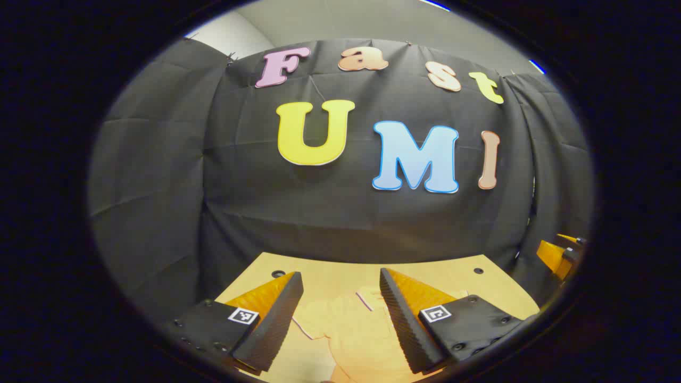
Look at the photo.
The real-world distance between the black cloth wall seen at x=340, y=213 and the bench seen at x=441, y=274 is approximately 55.0 cm.
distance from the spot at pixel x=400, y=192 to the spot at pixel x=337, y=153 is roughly 31.9 cm
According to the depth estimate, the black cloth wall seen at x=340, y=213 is 72.0 cm from the camera.
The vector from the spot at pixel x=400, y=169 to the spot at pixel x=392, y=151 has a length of 9.5 cm.
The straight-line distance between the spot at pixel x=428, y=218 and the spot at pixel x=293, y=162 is 64.7 cm.
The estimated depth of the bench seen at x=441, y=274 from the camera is 56.2 cm.
